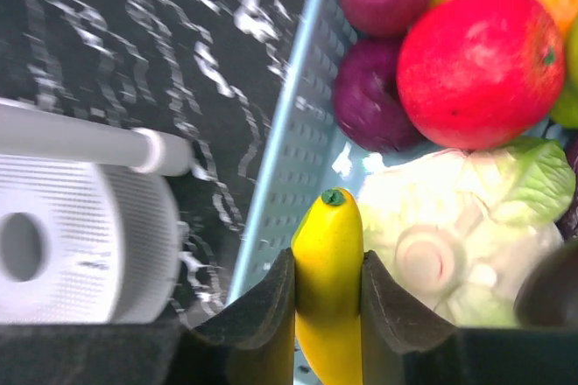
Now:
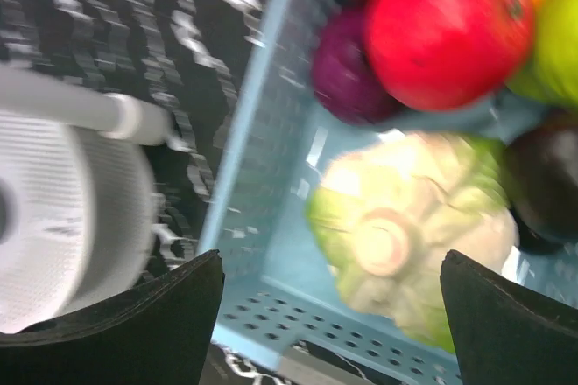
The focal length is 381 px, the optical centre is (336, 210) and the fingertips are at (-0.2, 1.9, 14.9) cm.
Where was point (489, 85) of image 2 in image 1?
[525, 127]
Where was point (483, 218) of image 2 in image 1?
[529, 232]
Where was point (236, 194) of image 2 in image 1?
[265, 226]
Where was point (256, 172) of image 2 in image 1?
[283, 205]
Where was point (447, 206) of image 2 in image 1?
[491, 220]
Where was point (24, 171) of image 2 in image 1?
[56, 207]
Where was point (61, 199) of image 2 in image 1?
[92, 235]
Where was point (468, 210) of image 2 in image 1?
[513, 224]
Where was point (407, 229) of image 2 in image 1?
[450, 246]
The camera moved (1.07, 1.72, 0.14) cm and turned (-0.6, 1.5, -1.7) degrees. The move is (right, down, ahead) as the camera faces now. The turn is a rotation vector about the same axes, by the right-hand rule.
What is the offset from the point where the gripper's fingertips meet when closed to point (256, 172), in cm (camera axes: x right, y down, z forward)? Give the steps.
In image 1: (283, 205)
Lens distortion: small
With the camera's turn undone = (283, 205) rotated by (0.6, -1.5, 1.7) degrees = (273, 199)
Shift in y = 199 - 172 = 27 px
Pixels from centre = 199 - 210 = -11 px
Depth = (focal length * move down - pixels from centre * move ahead) / shift = (381 * 1.72 - (-11) * 0.14) / 27 = (655.32 - (-1.54)) / 27 = 656.86 / 27 = 24.3 cm
Right of the camera = (x - centre x) * depth / focal length = (256 - 336) * 24.3 / 381 = -5.1 cm
Down from the camera = (y - centre y) * depth / focal length = (172 - 210) * 24.3 / 381 = -2.4 cm
From the fingertips = (right, down, depth) - fingertips = (-5.1, -2.4, 24.3) - (-0.2, 1.9, 14.9) = (-4.9, -4.3, 9.4) cm
Between the fingers? no
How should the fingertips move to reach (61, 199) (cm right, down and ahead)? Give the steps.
In image 1: (92, 235)
Lens distortion: small
With the camera's turn undone = (92, 235) rotated by (0.6, -1.5, 1.7) degrees = (77, 224)
Shift in y = 224 - 199 = 25 px
Pixels from centre = 224 - 210 = 14 px
Depth = (focal length * move down - pixels from centre * move ahead) / shift = (381 * 1.72 - 14 * 0.14) / 25 = (655.32 - 1.96) / 25 = 653.36 / 25 = 26.1 cm
Right of the camera ~ -19.1 cm
Down from the camera ~ -0.7 cm
From the fingertips = (right, down, depth) - fingertips = (-19.1, -0.7, 26.1) - (-0.2, 1.9, 14.9) = (-18.9, -2.6, 11.2) cm
Between the fingers? no
